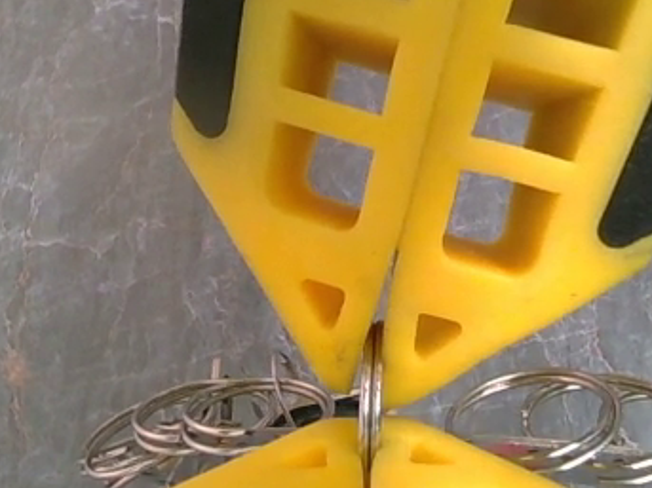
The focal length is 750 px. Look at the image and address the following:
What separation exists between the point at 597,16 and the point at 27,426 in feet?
1.04

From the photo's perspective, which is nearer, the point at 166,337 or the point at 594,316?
the point at 594,316

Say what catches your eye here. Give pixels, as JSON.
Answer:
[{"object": "keyring", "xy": [369, 386]}]

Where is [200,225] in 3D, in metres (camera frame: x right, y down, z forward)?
(-0.058, -0.009, 0.348)

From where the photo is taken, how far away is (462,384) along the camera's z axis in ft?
0.94

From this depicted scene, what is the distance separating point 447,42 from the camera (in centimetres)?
6.6

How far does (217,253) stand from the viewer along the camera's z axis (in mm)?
339

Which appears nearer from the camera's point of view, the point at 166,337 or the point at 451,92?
the point at 451,92

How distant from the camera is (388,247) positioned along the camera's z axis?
0.254 ft

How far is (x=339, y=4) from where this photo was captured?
0.07 m

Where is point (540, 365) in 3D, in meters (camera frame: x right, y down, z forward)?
(0.081, 0.045, 0.282)

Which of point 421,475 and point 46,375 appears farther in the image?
point 46,375

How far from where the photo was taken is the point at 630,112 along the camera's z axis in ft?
0.22

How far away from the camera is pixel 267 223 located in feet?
0.26

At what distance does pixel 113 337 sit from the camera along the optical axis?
1.104ft

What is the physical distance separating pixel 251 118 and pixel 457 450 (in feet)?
0.14

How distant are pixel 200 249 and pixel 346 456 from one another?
0.27m
